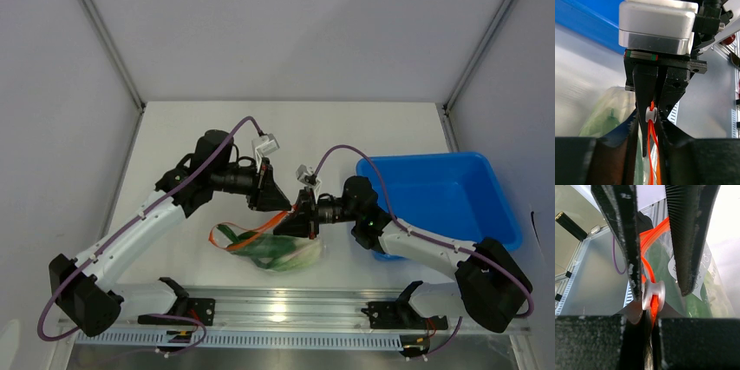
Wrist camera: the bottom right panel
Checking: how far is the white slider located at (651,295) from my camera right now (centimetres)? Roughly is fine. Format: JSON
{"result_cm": 9}
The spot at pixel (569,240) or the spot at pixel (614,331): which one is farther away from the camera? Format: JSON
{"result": "spot at pixel (569,240)"}
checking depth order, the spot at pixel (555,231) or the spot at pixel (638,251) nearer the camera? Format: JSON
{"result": "spot at pixel (638,251)"}
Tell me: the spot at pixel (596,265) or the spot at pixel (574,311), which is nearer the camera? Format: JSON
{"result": "spot at pixel (574,311)"}
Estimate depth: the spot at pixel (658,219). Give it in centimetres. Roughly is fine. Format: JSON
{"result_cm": 60}
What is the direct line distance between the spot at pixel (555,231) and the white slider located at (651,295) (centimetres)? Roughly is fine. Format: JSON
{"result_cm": 176}
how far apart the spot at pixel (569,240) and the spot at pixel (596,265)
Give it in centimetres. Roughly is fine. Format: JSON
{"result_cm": 110}
